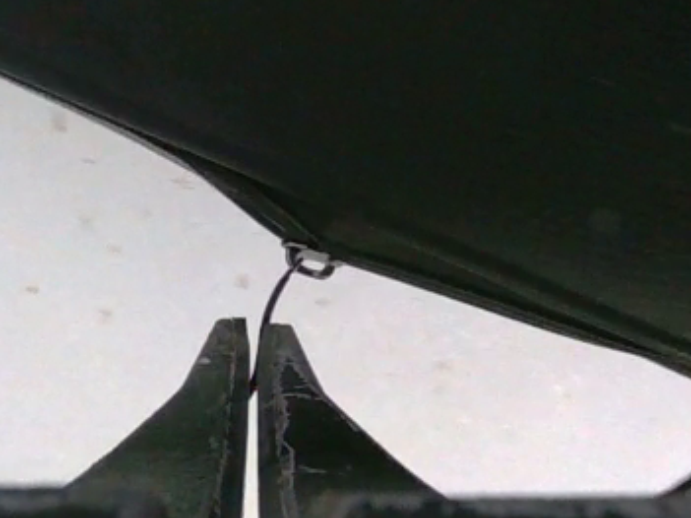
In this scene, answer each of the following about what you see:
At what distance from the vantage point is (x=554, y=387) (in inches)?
10.76

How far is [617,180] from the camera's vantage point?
14.3cm

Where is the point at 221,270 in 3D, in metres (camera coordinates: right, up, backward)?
(-0.032, -0.003, -0.217)

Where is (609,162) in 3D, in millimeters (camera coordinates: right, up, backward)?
(43, 16, -142)

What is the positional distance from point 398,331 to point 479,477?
0.065 metres

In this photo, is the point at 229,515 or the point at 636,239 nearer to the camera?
the point at 229,515

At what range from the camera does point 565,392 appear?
276 millimetres

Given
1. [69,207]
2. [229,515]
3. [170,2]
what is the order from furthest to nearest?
1. [69,207]
2. [170,2]
3. [229,515]

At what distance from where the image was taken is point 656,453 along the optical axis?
0.989ft

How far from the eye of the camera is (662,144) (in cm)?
14.2

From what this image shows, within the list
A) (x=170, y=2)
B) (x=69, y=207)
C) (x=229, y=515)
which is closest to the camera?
(x=229, y=515)

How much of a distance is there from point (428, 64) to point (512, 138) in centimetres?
1.8

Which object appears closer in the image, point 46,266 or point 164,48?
point 164,48

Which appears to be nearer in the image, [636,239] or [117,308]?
[636,239]

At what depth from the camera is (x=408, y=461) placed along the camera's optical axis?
10.37 inches

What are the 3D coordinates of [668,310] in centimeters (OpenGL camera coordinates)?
(5.3, -0.8, -14.7)

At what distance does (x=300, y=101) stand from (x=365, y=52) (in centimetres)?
1.3

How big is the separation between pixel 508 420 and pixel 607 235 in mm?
139

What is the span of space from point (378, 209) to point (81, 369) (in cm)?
10.9

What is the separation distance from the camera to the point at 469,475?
275 millimetres

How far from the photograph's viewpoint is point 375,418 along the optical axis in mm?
252

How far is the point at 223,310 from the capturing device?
221 millimetres

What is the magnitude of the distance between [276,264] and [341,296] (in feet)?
0.071
